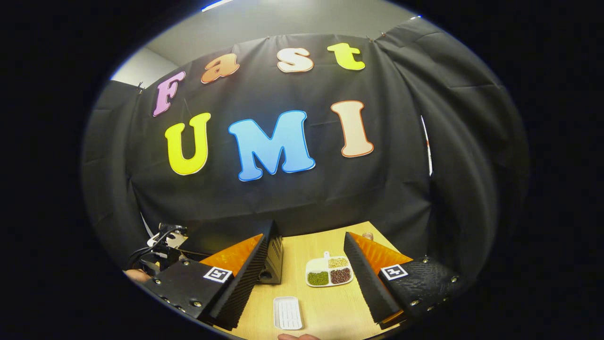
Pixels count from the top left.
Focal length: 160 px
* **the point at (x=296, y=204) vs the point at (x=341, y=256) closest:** point at (x=341, y=256)
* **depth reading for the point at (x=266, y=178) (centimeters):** 62.8
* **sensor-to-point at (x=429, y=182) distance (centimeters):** 61.5
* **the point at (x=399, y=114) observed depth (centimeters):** 60.4
